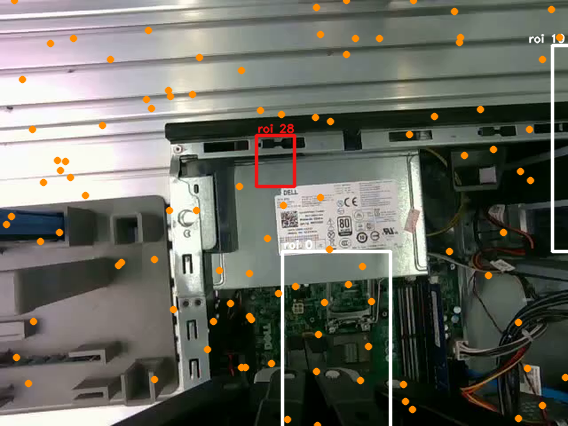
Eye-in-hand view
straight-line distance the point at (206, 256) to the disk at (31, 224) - 18 centimetres
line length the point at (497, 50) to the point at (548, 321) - 29 centimetres
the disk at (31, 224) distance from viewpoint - 29 centimetres
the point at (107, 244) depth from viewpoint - 37 centimetres
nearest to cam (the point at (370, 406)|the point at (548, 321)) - the point at (370, 406)
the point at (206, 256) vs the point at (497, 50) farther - the point at (497, 50)
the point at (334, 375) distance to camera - 12 centimetres
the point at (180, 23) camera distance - 39 centimetres
